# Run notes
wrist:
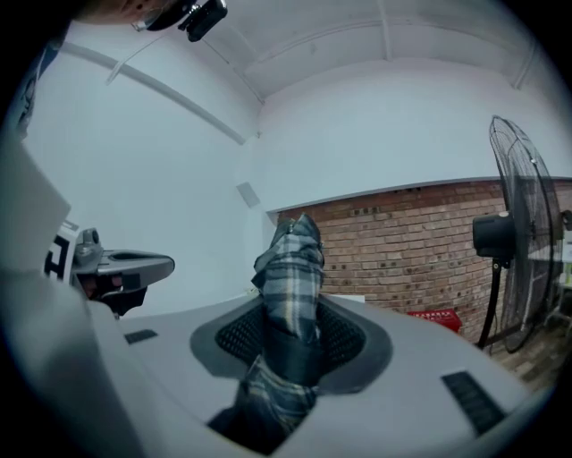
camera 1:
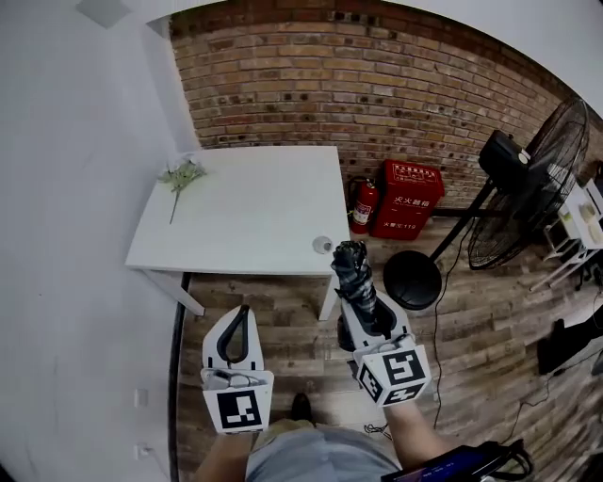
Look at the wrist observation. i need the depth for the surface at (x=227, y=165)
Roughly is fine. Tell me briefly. 1074 mm, roughly.
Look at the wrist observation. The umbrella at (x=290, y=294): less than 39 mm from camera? no
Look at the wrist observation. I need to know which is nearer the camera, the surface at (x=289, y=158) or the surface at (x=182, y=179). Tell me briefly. It's the surface at (x=182, y=179).
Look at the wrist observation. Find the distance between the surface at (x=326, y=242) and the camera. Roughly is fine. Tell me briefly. I'd estimate 1084 mm.
